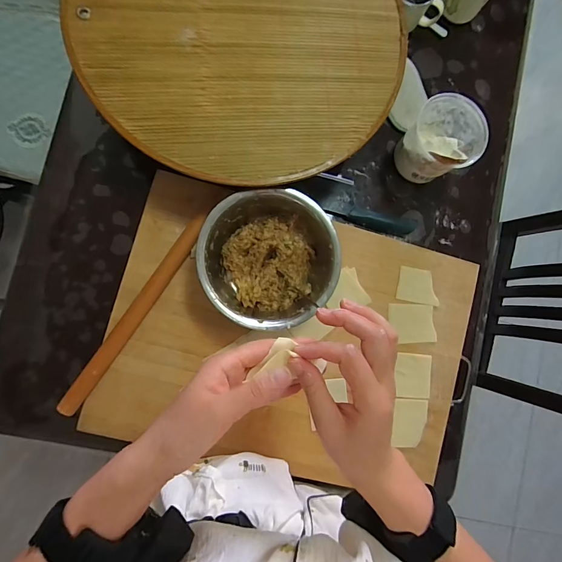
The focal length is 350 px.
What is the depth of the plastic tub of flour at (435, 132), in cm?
56.8
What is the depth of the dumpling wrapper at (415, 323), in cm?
59.1
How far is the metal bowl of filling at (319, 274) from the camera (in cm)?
50.8
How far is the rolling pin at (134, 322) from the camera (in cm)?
50.6
